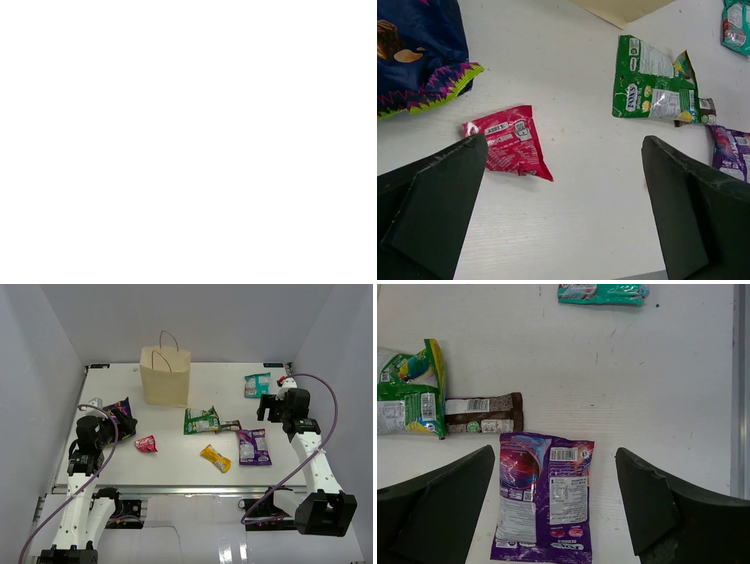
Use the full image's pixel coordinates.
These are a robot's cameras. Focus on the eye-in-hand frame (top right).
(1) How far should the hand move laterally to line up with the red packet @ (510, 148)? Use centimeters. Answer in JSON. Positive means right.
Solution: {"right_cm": -7}
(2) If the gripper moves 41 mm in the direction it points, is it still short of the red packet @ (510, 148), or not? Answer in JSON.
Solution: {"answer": true}
